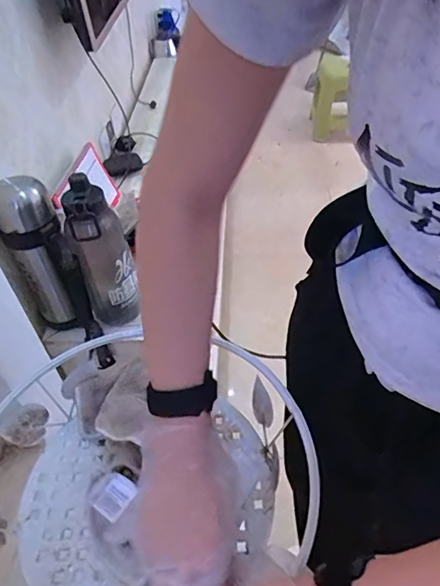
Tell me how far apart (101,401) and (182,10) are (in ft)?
8.06

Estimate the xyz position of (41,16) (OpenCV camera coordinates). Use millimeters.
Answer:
(-380, -588, 998)

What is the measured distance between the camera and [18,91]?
0.99 m

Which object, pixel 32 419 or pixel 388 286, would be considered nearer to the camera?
pixel 388 286

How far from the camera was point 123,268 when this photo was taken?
0.92m

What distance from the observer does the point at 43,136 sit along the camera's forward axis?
3.721ft

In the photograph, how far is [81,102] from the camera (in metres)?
1.27

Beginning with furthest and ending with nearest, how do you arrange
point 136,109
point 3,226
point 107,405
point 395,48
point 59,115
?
1. point 136,109
2. point 59,115
3. point 3,226
4. point 107,405
5. point 395,48

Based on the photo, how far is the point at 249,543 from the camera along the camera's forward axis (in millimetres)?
435

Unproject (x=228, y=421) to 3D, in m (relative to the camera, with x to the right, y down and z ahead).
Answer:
(0.010, 0.142, 0.518)

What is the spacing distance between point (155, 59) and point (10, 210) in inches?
60.49

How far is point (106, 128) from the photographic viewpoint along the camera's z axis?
1.50 meters

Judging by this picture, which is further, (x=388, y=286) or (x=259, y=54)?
(x=388, y=286)

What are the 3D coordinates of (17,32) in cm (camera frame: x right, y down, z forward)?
(-39.6, -50.9, 91.7)

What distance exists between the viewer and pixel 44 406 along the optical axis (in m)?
0.52

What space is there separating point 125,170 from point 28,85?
1.946 ft

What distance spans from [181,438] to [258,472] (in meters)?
0.14

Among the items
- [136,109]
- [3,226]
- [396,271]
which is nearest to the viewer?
[396,271]

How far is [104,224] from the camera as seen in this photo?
0.87 m

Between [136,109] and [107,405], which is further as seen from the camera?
[136,109]

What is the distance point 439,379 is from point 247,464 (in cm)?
22.4

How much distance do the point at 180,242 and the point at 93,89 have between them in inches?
45.84

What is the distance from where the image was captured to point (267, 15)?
9.07 inches
